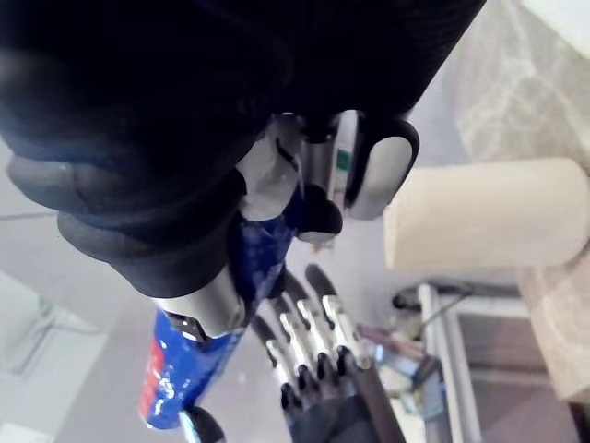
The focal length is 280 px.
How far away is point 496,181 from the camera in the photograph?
0.220 meters

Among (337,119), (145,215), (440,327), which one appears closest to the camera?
(145,215)

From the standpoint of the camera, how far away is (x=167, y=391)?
0.544ft

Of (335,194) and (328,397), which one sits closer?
(335,194)

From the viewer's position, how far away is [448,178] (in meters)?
0.227

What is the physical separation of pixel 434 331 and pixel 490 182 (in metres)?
0.761

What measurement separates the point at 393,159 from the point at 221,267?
7.1 cm

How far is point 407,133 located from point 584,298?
0.623 feet

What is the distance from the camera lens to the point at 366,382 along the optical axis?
0.195 metres

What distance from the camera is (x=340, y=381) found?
202mm

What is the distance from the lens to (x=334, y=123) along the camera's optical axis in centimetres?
9.6

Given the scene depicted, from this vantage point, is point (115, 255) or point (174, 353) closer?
point (115, 255)

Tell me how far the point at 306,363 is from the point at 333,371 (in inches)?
0.81

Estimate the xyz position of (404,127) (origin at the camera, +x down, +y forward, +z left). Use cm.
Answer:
(-3.5, 9.2, -3.9)

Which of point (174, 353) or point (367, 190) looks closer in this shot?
point (367, 190)

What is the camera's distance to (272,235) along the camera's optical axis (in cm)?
10.1

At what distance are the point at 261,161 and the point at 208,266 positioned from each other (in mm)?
33

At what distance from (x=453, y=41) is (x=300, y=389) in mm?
218

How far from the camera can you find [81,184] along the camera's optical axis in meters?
0.044

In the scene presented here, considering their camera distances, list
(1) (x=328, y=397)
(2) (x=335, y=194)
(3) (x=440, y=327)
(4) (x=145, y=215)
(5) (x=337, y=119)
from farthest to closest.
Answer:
(3) (x=440, y=327) → (1) (x=328, y=397) → (2) (x=335, y=194) → (5) (x=337, y=119) → (4) (x=145, y=215)

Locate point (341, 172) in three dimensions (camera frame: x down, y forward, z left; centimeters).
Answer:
(-2.5, 11.6, -2.3)

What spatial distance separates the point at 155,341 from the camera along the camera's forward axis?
150mm

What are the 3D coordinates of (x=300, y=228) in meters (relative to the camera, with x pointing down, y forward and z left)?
(-0.002, 0.117, -0.005)
